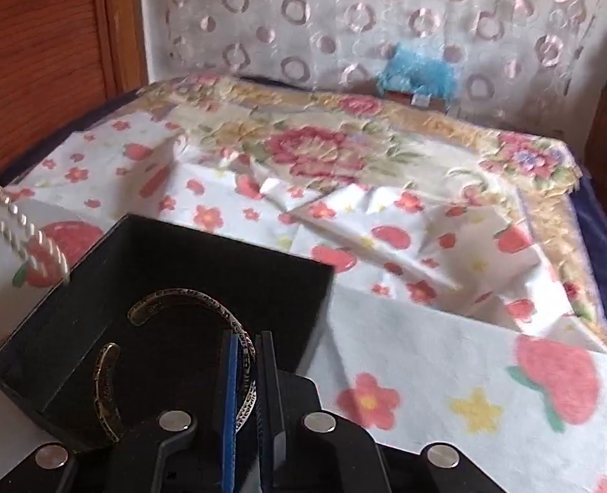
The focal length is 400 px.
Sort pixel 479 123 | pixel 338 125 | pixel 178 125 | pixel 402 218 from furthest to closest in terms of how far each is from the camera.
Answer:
pixel 479 123 > pixel 338 125 > pixel 178 125 > pixel 402 218

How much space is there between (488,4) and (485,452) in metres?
1.914

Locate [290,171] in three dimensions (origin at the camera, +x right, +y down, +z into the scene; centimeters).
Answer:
(-2.9, -17.3, 90.8)

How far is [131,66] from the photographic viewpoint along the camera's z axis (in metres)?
1.856

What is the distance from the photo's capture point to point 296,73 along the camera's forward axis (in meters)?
1.908

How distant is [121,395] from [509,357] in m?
0.236

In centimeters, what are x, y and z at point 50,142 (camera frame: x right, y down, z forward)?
(-65.3, -27.8, 85.4)

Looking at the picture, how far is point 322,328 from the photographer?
0.179 m

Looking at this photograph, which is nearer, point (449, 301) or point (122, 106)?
point (449, 301)

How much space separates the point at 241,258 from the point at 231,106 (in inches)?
42.61

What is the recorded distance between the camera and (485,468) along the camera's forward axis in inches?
6.70

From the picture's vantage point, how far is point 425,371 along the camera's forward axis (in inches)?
8.52

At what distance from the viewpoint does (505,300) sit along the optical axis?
20.04 inches

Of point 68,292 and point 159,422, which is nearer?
point 159,422

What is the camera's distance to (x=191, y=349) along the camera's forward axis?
8.34 inches

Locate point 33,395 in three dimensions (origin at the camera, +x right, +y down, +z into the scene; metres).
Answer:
(-0.138, 0.079, 0.159)

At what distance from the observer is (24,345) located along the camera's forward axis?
150 millimetres

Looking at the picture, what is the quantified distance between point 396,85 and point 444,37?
1.184ft

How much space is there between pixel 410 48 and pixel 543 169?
40.32 inches

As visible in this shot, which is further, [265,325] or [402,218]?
[402,218]

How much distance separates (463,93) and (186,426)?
6.589 ft

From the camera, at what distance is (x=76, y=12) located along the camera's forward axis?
0.872 meters

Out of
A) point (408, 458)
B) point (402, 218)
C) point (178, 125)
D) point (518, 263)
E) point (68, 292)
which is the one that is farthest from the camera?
point (178, 125)
